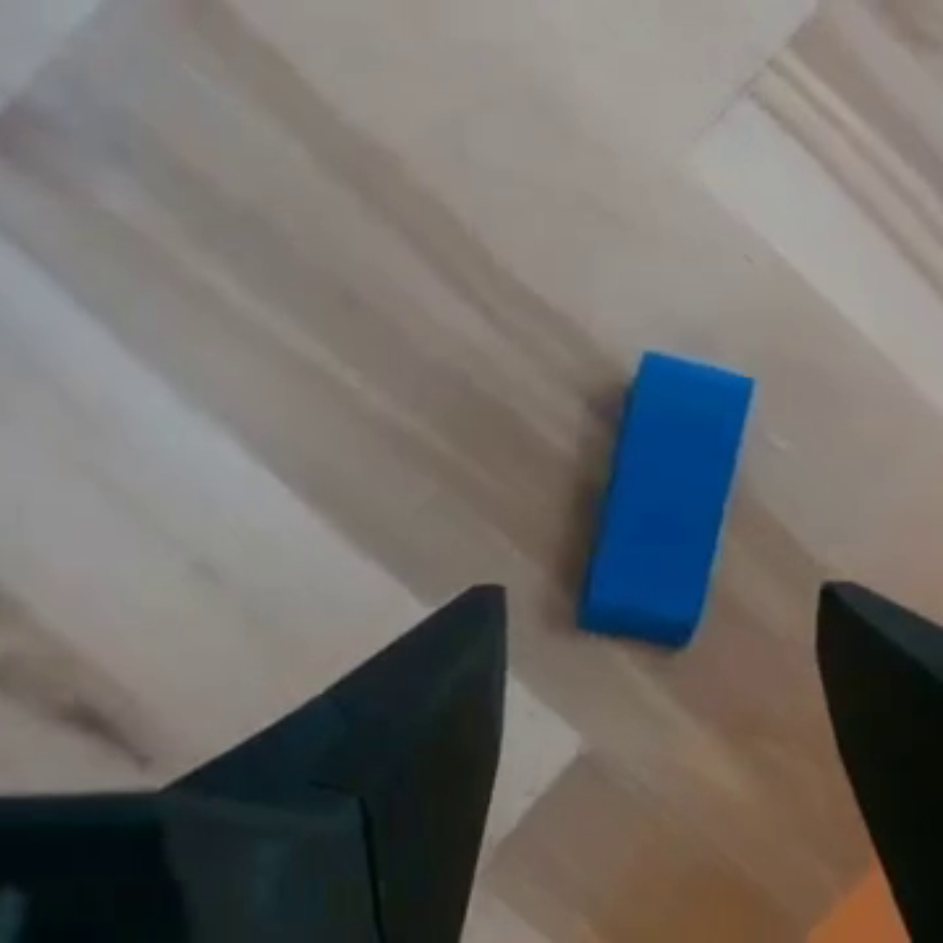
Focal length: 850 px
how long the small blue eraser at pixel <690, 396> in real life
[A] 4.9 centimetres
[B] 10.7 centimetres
[A]
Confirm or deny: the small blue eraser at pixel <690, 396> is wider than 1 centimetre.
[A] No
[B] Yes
[B]
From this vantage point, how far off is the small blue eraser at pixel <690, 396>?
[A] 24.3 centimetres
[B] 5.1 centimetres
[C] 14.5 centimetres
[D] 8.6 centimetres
[C]
